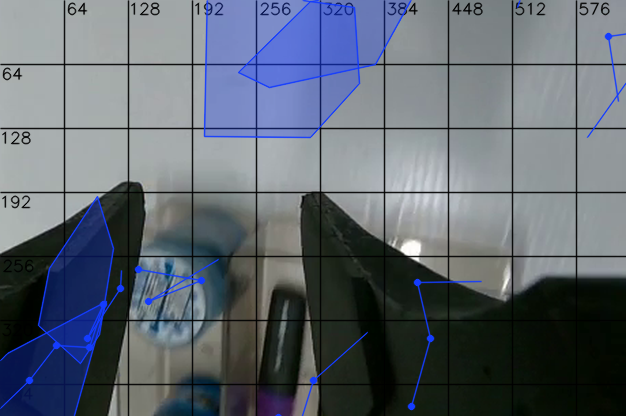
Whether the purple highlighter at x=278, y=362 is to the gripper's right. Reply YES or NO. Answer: YES.
